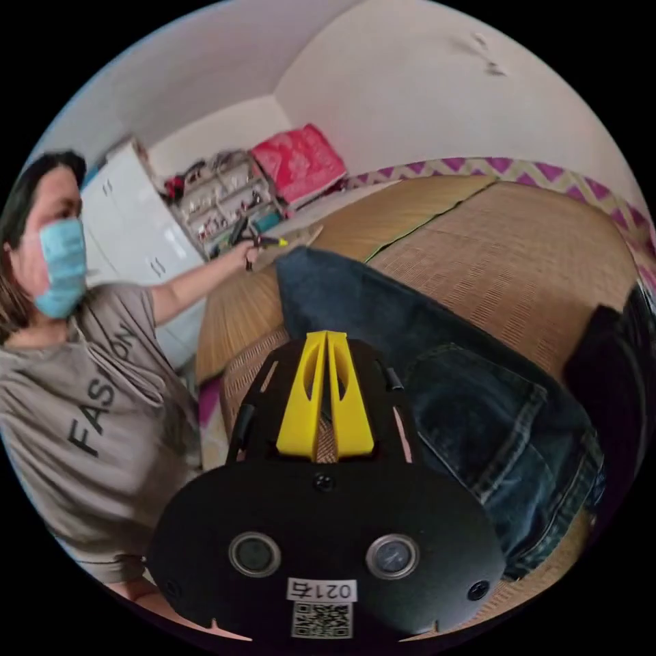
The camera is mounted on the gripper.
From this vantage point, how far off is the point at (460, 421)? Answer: Approximately 26.4 cm.
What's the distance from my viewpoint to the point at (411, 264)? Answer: 68.4 cm or so.
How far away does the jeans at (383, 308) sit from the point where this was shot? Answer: About 53.8 cm from the camera.
